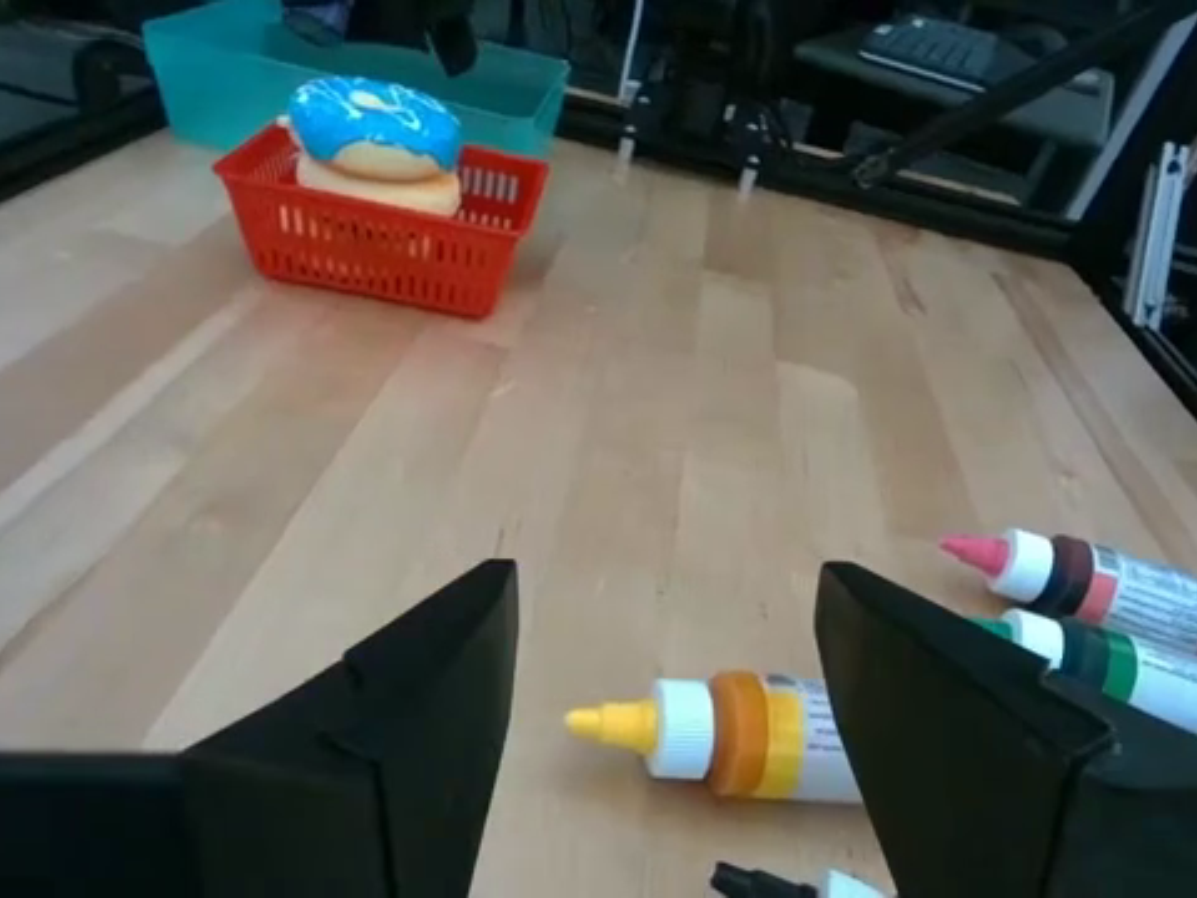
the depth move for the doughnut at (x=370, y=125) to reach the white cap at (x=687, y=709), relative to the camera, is closer
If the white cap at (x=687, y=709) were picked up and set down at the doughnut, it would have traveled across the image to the left.
